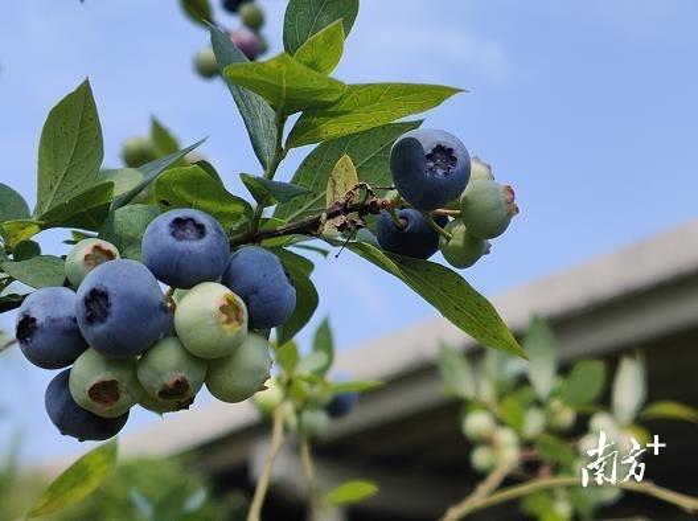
Please report the distance between the lens and the ripe blue blueberry at <120, 308>. Use cm. Leave out the unit. 27.7
Camera-to-cluster of blueberries at <154, 325> range, in cm? Leave out the unit. 28.5
Tell me the distance from the camera to the unripe green blueberry at <210, 320>. Use cm. Leave out the unit. 28.0
What's the depth of the green leaf at <447, 296> in this frame, in cm? Leave out the unit. 30.3
how about the point at <189, 373>, is it farther than 20 cm from the camera yes
Distance, the ripe blue blueberry at <120, 308> to the green leaf at <447, 296>, in cm? Leave out the unit. 5.8
